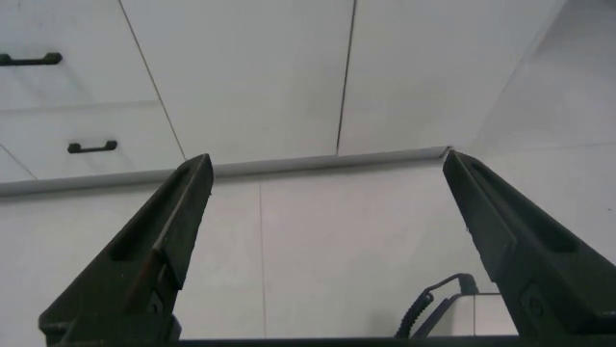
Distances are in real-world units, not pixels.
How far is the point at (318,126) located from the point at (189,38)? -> About 34.0cm.
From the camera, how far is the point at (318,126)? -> About 77.0cm.
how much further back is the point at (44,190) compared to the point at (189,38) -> About 32.2cm.
